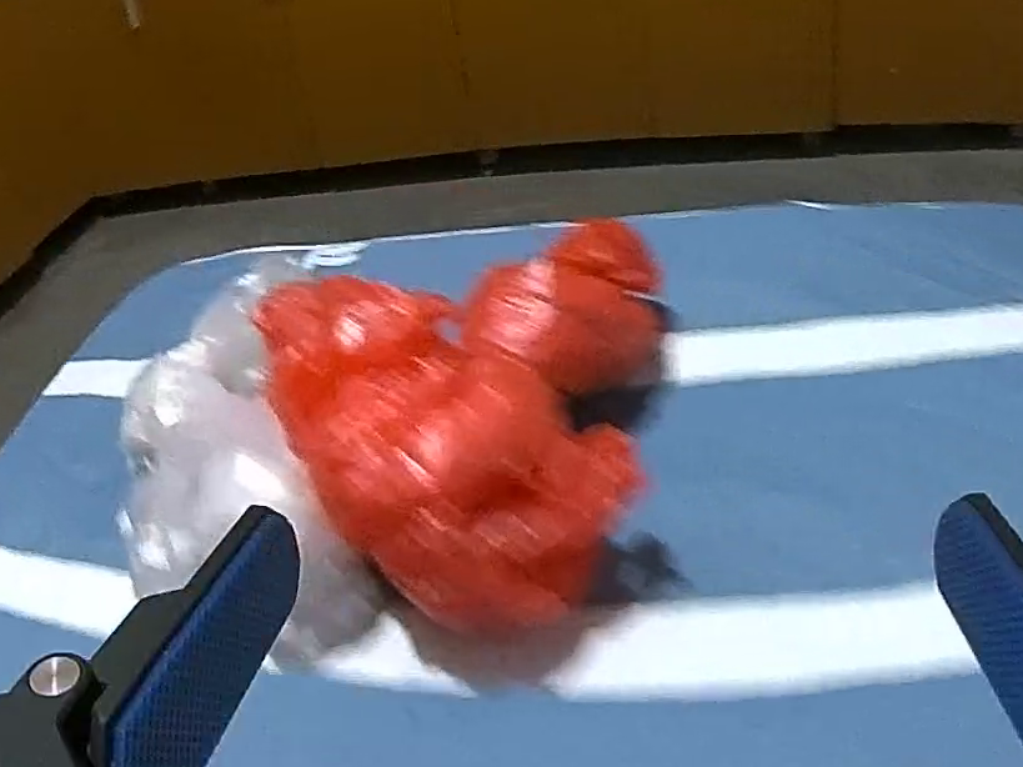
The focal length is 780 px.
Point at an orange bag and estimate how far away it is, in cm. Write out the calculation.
Position in the image: (568, 312)
Edge pixels: (536, 258), (604, 389)
Apparent size = √((604 - 536)² + (389 - 258)²) = 148 px
Actual size ≈ 5.1 cm
Distance = focal length × actual size / apparent size = 780 × 5.1 / 148 = 26.9 cm
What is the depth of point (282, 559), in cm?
10.3
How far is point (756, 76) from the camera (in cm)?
151.2
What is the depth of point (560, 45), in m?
1.503
